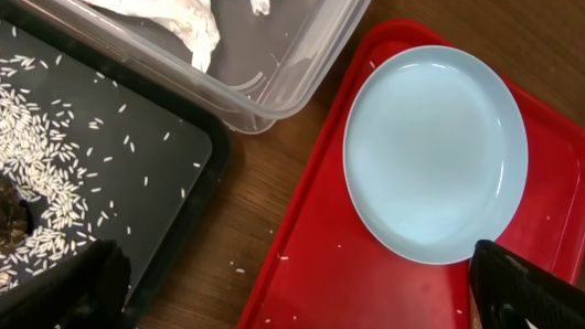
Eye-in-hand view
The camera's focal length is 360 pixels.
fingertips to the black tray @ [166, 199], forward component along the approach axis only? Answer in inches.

5.5 in.

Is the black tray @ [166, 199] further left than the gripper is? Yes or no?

Yes.

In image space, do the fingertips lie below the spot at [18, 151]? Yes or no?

Yes.

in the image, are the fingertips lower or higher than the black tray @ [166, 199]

Lower.

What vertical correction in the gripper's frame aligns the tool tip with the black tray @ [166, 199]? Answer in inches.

Down 3.3 in.

